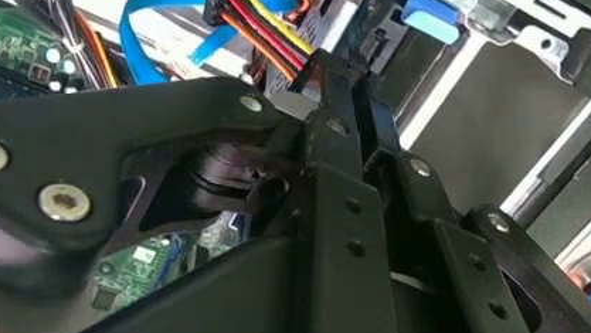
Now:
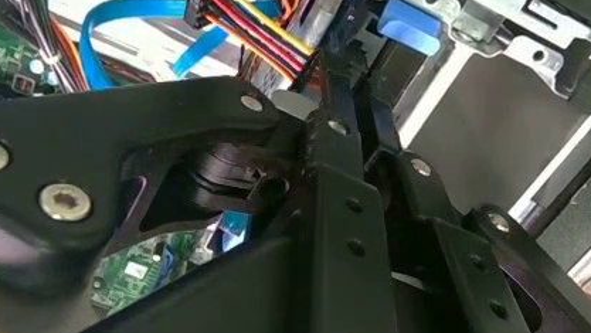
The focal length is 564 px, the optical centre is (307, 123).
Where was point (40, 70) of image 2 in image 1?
[56, 59]
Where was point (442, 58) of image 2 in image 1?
[459, 46]
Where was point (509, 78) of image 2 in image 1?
[516, 65]
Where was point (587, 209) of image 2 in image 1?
[588, 184]
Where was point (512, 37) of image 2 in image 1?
[522, 27]
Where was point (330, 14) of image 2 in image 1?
[355, 5]
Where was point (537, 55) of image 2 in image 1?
[545, 44]
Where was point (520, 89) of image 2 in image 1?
[526, 76]
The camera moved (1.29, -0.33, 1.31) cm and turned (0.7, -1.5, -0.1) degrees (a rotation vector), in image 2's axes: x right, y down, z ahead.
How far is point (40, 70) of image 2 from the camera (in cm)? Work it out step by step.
Same point in image 1: (56, 59)
Lens distortion: small
Corrected for the turn = (56, 59) rotated by (-0.7, 1.5, 0.1) degrees = (74, 66)
Parallax in x = 74 - 40 = 34 px
Pixels from centre = 74 - 307 = -233 px
Depth = (focal length * move right - pixels from centre * move ahead) / parallax = (564 * 1.29 - (-233) * 1.31) / 34 = (727.56 - (-305.23)) / 34 = 1032.79 / 34 = 30.4 cm
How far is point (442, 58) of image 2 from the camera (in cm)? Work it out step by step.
Same point in image 1: (459, 46)
Lens distortion: small
Corrected for the turn = (459, 46) rotated by (-0.7, 1.5, 0.1) degrees = (475, 53)
Parallax in x = 475 - 442 = 33 px
Pixels from centre = 475 - 307 = 168 px
Depth = (focal length * move right - pixels from centre * move ahead) / parallax = (564 * 1.29 - 168 * 1.31) / 33 = (727.56 - 220.08) / 33 = 507.48 / 33 = 15.4 cm
